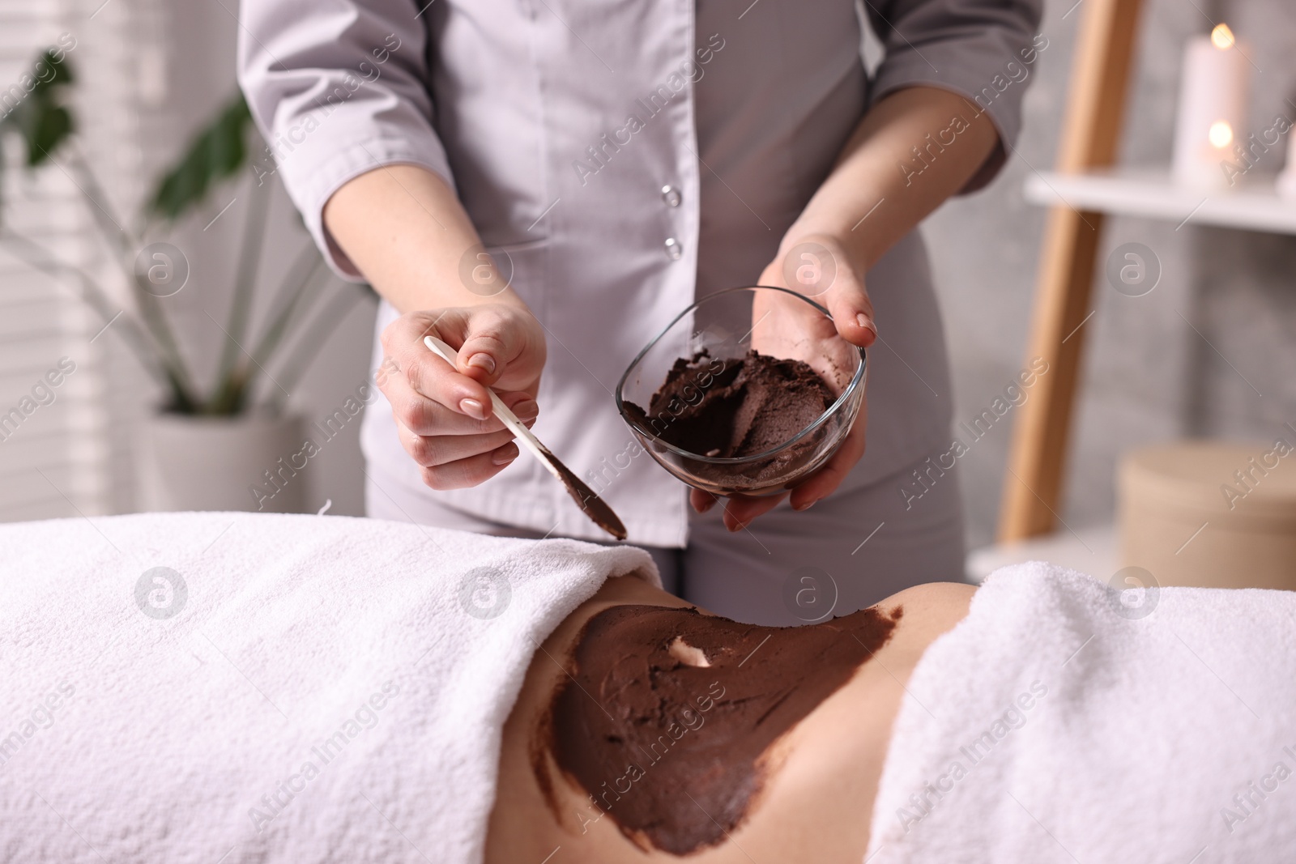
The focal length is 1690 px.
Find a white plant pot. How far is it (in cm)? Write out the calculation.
Location: (220, 464)
Endpoints: (140, 462), (304, 474)
Span in pixels = sqrt((304 - 140)^2 + (474 - 462)^2) = 164 px
Real span ≈ 17.1 cm
Distance from the camera = focal length * real span / span in pixels = 1690 * 17.1 / 164 = 176.2 cm
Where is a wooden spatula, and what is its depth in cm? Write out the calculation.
Location: (544, 455)
Endpoints: (428, 336), (625, 538)
Span in pixels = sqrt((625 - 428)^2 + (538 - 336)^2) = 282 px
Real span ≈ 13.9 cm
Distance from the camera = focal length * real span / span in pixels = 1690 * 13.9 / 282 = 83.3 cm
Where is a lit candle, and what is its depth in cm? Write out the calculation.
Location: (1211, 109)
Endpoints: (1200, 188), (1221, 25)
Span in pixels = sqrt((1221 - 1200)^2 + (188 - 25)^2) = 164 px
Real span ≈ 14.2 cm
Distance from the camera = focal length * real span / span in pixels = 1690 * 14.2 / 164 = 146.3 cm
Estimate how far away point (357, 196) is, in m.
0.935
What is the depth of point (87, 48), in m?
1.781
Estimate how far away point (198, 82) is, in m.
1.897
